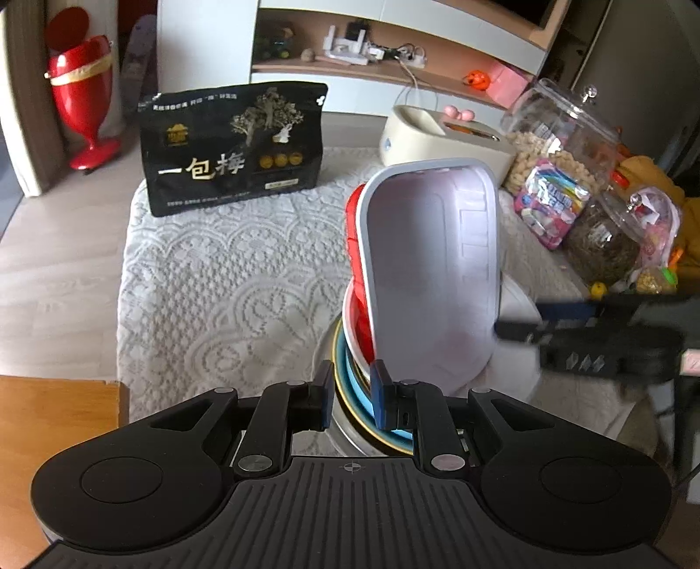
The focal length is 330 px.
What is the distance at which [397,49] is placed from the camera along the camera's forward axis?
1.600 metres

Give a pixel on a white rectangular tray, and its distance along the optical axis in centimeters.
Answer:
(433,272), 21.6 centimeters

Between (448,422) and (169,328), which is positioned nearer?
(448,422)

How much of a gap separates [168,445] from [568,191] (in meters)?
0.629

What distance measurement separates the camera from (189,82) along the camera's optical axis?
3.887 feet

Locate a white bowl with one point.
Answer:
[350, 324]

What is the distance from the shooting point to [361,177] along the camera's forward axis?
514 mm

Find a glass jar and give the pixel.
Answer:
[565, 136]

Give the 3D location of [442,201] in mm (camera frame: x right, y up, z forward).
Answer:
(61, 58, 207)

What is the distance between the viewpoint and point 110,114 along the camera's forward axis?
41.03 inches

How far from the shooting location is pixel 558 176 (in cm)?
47.7

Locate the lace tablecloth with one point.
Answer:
[210, 280]

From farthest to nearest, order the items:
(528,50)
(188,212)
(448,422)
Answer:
(528,50)
(188,212)
(448,422)

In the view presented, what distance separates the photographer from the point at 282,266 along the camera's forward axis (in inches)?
14.58

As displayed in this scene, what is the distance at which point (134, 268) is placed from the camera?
32.0 cm

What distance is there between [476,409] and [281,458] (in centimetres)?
5.5

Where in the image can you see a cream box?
(442, 140)

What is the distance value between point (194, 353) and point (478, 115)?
2.141m

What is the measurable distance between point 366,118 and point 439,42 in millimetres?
785

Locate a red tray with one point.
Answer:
(354, 247)

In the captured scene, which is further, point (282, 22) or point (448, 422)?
point (282, 22)

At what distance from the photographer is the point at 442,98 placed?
163.3 cm

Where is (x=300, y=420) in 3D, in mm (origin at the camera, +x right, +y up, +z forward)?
(-16, -42, 97)
